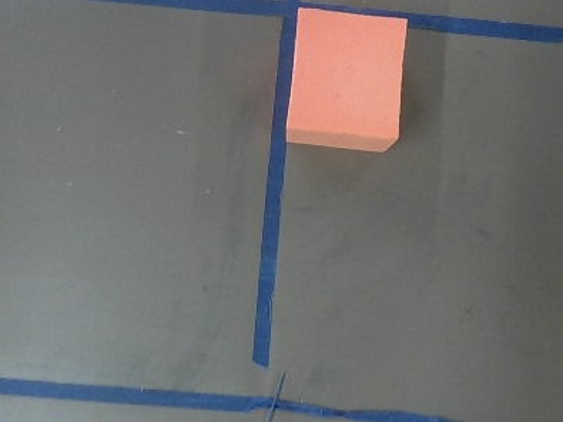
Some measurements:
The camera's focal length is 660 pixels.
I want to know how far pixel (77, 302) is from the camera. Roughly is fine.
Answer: Around 16 inches
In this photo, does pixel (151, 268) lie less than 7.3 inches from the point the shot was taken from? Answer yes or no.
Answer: No
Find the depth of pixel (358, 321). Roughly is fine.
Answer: Around 16 inches
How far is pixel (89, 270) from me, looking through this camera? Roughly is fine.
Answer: Around 16 inches
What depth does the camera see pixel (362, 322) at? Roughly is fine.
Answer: Around 16 inches
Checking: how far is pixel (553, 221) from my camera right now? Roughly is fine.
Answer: Around 16 inches
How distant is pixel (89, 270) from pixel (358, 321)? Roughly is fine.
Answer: Around 7 inches
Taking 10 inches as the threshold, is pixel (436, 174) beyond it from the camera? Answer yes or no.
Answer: Yes
